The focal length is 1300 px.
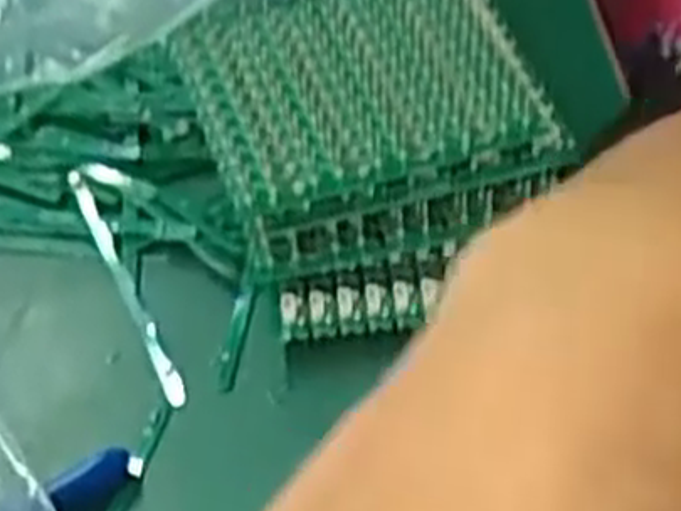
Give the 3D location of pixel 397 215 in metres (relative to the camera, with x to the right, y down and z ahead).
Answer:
(0.015, -0.011, 0.350)

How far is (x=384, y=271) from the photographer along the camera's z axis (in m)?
0.355

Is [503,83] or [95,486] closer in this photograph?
[95,486]

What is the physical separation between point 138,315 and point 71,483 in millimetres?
62

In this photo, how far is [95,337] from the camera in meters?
0.363

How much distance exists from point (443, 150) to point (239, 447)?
9.6cm

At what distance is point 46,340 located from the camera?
36.3cm

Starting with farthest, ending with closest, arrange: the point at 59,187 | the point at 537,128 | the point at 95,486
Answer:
the point at 59,187, the point at 537,128, the point at 95,486

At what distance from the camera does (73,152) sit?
0.400 m

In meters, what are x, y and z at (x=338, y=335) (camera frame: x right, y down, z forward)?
(0.000, 0.021, 0.347)

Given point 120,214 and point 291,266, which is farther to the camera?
point 120,214

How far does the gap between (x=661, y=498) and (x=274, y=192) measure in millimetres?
203

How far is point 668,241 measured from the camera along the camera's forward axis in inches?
7.09

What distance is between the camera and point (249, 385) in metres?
0.346

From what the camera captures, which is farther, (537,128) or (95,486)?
(537,128)

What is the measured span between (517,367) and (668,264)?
0.086 ft

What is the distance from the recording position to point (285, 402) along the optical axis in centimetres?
34.3

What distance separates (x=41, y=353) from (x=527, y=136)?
5.75 inches

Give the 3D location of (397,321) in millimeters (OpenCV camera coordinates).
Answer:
(15, 18, 346)

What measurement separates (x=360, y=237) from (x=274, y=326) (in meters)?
0.033

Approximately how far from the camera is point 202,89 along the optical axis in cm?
37.6

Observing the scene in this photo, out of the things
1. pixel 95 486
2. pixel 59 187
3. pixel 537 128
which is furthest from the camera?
pixel 59 187

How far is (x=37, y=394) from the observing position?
1.154ft
